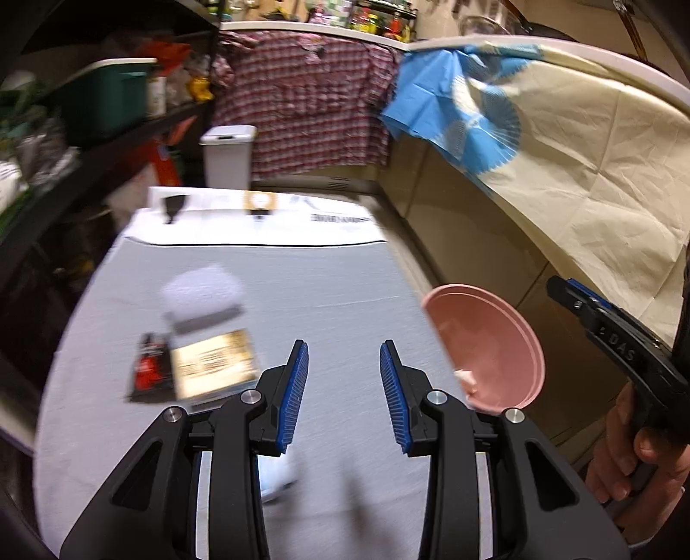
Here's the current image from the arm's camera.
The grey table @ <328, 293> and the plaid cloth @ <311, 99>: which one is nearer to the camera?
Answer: The grey table
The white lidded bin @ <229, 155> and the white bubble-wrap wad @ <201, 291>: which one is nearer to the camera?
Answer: The white bubble-wrap wad
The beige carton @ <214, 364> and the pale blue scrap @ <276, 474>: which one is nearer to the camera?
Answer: The pale blue scrap
